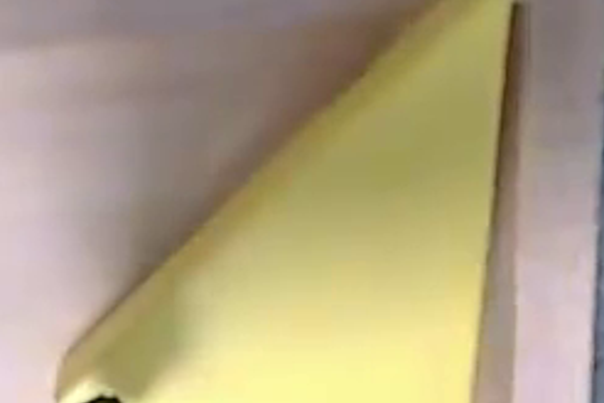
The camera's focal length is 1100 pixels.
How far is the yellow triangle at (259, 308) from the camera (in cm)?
13.2
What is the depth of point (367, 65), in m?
0.126
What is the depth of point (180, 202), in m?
0.131
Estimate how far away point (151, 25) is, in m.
0.117
